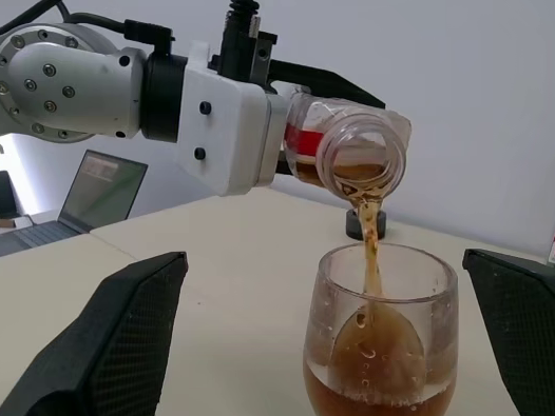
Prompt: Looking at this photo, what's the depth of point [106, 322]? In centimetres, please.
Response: Approx. 6.5 centimetres

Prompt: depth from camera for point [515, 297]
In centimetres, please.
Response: Approx. 8.0 centimetres

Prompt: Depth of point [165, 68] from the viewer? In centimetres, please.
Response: Approx. 21.8 centimetres

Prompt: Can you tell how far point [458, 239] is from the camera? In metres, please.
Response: Approx. 0.654 metres

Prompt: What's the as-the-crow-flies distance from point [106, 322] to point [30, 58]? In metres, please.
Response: Approx. 0.190 metres

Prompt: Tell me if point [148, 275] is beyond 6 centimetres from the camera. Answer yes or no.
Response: Yes

